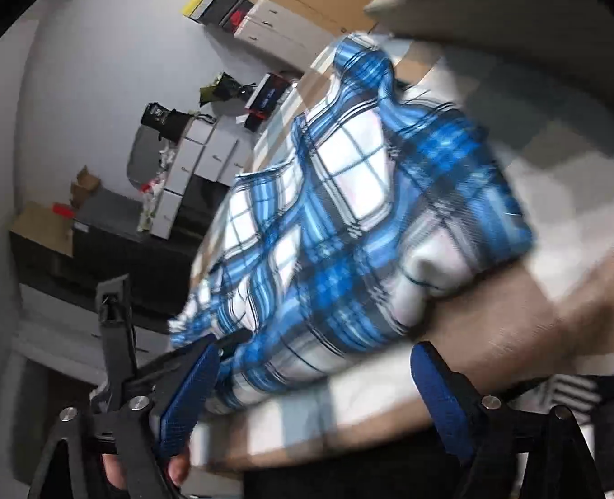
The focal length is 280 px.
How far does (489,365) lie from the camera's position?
93 mm

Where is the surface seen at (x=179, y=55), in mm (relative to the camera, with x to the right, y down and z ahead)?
(-828, -1261, 1343)

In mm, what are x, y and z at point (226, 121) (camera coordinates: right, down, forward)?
(-486, -770, 1510)

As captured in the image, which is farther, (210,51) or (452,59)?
(210,51)

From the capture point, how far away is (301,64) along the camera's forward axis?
1.17 metres

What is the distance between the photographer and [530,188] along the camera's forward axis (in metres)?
0.10

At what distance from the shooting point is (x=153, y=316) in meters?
2.26

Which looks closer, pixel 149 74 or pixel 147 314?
pixel 149 74

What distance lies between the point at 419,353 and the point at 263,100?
51.65 inches

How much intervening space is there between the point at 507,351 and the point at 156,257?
6.937 feet

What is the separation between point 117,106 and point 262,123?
118.8 centimetres

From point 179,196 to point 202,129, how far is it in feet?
1.48

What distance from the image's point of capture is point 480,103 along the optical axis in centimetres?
13.3

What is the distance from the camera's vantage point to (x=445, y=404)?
0.07 meters

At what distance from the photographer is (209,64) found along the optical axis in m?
1.44

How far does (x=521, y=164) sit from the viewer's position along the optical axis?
0.10 meters

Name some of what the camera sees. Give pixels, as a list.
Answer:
- cloth [353,225]

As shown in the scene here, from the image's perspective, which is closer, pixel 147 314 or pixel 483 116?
pixel 483 116
